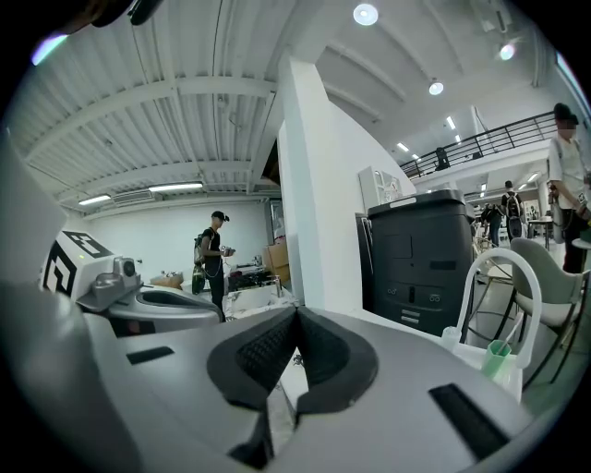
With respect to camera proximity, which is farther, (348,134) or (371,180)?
(348,134)

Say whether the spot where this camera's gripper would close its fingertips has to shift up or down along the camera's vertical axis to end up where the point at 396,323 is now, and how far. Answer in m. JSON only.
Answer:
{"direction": "down", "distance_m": 0.293}

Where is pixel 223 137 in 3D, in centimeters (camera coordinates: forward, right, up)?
(175.6, -117.5, 157.2)

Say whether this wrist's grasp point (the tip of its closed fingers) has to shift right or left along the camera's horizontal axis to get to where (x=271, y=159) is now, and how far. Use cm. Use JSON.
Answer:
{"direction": "left", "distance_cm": 49.5}

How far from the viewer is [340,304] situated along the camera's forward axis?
598 millimetres

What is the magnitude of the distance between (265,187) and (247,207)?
2.298 ft

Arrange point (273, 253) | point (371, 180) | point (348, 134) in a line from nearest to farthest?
point (273, 253) < point (371, 180) < point (348, 134)

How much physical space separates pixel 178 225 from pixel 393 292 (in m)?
4.24

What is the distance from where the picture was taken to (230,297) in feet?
3.17

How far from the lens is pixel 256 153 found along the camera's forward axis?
204.2 cm

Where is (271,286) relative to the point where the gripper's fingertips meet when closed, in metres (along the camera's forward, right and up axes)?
(1.060, -0.219, -0.380)

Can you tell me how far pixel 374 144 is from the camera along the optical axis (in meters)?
2.41

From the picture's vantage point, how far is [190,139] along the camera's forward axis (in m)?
1.56

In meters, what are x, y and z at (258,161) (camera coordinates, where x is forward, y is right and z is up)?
(2.251, -0.708, 1.355)

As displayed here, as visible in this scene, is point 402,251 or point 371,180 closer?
point 402,251

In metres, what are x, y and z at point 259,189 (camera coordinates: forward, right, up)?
(3.512, -1.004, 1.256)

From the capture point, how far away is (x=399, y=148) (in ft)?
14.78

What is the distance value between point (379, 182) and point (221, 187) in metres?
3.53

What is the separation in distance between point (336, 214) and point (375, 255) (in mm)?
383

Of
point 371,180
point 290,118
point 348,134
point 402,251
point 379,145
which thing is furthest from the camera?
point 379,145

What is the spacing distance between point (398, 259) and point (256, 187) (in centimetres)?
350.0

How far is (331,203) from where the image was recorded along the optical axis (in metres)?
0.61

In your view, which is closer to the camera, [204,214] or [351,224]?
[351,224]

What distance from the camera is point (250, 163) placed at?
2.40 metres

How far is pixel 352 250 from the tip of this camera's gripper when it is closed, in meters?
0.60

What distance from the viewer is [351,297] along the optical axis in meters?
0.63

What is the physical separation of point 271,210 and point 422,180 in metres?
5.71
